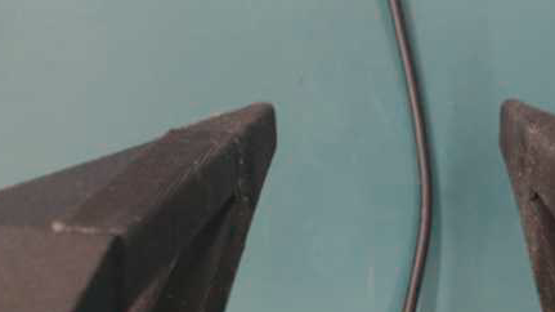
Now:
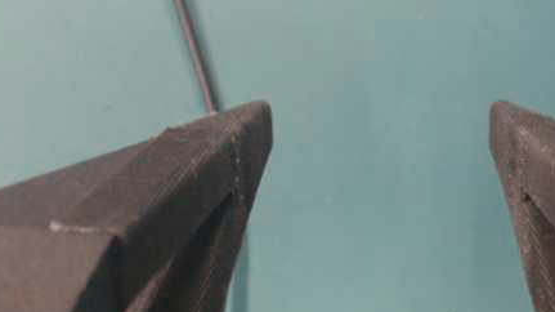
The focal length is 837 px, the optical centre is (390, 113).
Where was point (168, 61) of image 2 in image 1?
[369, 32]
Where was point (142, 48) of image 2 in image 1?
[343, 15]
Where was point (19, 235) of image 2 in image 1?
on the gripper
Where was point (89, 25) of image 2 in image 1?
out of view
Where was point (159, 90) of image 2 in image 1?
[357, 64]
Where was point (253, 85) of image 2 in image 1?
[458, 67]
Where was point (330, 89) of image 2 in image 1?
[541, 79]
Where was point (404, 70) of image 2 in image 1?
out of view
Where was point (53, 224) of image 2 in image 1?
on the gripper
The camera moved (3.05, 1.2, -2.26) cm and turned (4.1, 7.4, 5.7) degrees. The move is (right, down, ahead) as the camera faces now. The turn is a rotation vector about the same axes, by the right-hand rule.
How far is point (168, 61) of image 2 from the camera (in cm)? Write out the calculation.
In image 1: (369, 32)
Lens distortion: small
With the camera's turn undone = (369, 32) rotated by (-4.1, -7.4, -5.7) degrees = (255, 99)
Disparity in x = 255 − 168 = 87 px
Pixels from centre = 255 − 390 = -135 px
Depth = (focal length × move right − pixels from centre × move ahead) / disparity = (837 × 3.05 − (-135) × (-2.26)) / 87 = (2552.85 − 305.1) / 87 = 2247.75 / 87 = 25.8 cm
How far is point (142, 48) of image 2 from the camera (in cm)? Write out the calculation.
In image 1: (343, 15)
Lens distortion: small
With the camera's turn undone = (343, 15) rotated by (-4.1, -7.4, -5.7) degrees = (227, 85)
Disparity in x = 227 − 142 = 85 px
Pixels from centre = 227 − 390 = -163 px
Depth = (focal length × move right − pixels from centre × move ahead) / disparity = (837 × 3.05 − (-163) × (-2.26)) / 85 = (2552.85 − 368.38) / 85 = 2184.47 / 85 = 25.7 cm
